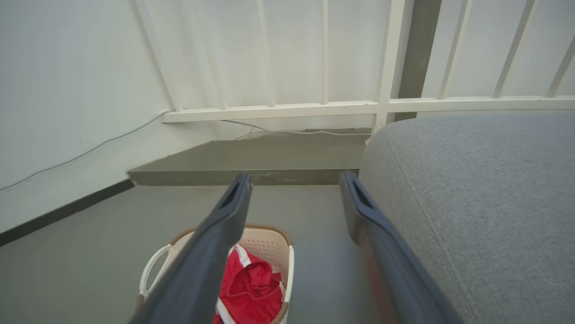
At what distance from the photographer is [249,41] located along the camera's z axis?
0.943 meters

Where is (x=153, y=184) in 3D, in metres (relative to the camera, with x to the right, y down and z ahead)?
(-0.574, 0.100, 0.924)

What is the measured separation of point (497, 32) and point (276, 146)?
0.873 metres

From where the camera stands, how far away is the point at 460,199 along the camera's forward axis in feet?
0.913

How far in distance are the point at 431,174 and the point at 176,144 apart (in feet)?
3.218

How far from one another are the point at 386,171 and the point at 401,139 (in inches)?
3.16

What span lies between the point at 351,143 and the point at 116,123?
93.0cm

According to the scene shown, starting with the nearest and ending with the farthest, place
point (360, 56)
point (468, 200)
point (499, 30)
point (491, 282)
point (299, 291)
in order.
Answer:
point (491, 282)
point (468, 200)
point (299, 291)
point (499, 30)
point (360, 56)

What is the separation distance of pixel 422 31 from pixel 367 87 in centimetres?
28.3

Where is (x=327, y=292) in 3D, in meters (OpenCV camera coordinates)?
(0.090, 0.309, 0.513)

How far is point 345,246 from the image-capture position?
60.7 centimetres

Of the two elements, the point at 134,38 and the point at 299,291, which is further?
the point at 134,38

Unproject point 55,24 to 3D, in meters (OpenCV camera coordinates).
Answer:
(-0.705, -0.411, 0.611)

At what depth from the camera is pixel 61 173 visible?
0.763 meters

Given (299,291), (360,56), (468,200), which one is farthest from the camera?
(360,56)

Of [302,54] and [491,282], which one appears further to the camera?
[302,54]

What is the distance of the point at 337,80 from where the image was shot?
3.297 feet

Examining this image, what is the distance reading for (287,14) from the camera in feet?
2.882

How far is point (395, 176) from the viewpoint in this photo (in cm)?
37.4

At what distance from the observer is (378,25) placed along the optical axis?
2.843 feet

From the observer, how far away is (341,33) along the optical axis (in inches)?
35.20

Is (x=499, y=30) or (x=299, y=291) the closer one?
(x=299, y=291)

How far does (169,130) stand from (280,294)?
0.808 metres
